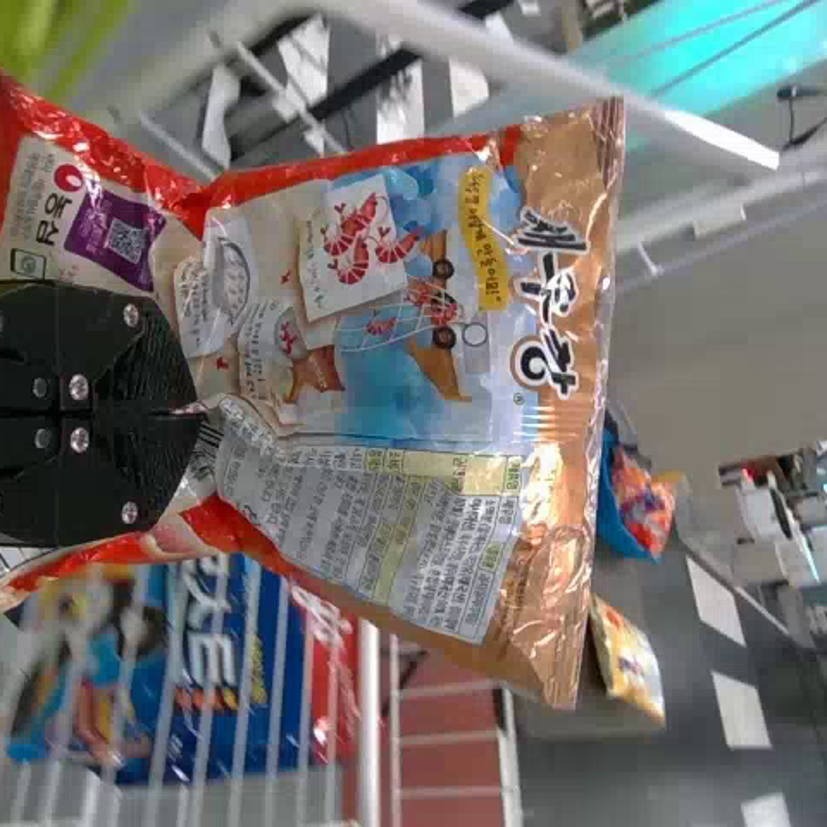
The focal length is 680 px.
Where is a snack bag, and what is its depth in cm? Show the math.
Position in the image: (173, 638)
Edges: (27, 675), (354, 662)
Size in the image = √((354 - 27)² + (675 - 662)²) = 327 px
Physical size ≈ 19.1 cm
Distance from the camera = focal length · physical size / size in the image = 680 · 19.1 / 327 = 39.7 cm
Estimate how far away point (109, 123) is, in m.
0.349
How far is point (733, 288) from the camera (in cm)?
153.2
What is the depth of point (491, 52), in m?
0.328
